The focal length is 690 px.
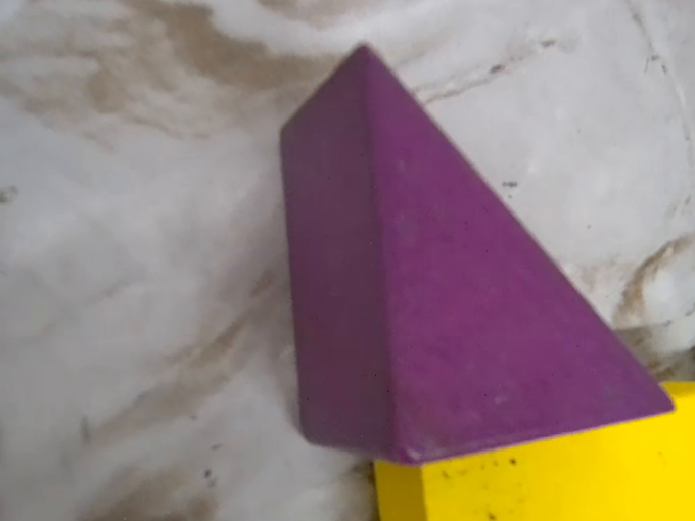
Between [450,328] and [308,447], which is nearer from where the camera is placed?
[450,328]

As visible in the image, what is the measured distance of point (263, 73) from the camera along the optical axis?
0.327 feet

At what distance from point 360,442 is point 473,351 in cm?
1.6

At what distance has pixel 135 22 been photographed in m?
0.09

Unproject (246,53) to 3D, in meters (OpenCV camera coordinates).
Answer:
(-0.013, -0.026, 0.099)

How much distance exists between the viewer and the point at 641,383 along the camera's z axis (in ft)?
0.27

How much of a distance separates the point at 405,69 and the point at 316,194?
32 mm

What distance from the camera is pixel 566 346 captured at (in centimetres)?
7.8

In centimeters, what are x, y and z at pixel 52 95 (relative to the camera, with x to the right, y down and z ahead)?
(-3.5, -1.8, 8.9)

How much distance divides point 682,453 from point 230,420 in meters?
0.07

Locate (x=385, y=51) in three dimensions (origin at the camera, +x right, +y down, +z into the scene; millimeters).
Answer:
(6, -28, 108)

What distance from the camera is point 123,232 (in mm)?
89

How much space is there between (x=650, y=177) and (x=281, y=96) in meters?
0.07

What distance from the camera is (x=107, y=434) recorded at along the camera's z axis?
8.5 centimetres

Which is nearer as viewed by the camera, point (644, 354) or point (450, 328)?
point (450, 328)

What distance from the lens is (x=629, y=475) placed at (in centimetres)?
9.7

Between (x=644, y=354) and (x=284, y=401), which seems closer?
(x=284, y=401)

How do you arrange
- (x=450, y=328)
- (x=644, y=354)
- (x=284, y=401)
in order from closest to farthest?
1. (x=450, y=328)
2. (x=284, y=401)
3. (x=644, y=354)

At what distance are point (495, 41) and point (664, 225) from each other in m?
0.04

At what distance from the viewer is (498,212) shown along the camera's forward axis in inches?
2.99

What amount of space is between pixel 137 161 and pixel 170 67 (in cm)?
1.3

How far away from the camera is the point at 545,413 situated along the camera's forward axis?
0.07 meters

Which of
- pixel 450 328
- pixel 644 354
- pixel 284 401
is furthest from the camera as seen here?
pixel 644 354
